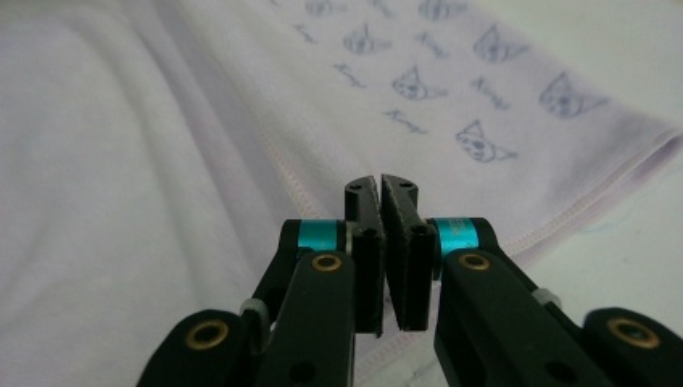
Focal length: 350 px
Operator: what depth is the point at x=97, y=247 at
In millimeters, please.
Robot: 170 mm
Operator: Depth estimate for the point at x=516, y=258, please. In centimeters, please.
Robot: 15.1 cm
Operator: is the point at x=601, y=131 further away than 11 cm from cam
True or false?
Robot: true
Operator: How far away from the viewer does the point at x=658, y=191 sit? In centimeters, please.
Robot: 16.4 cm
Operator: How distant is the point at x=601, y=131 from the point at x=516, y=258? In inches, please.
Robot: 3.7 in
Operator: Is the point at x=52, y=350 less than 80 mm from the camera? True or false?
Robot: false
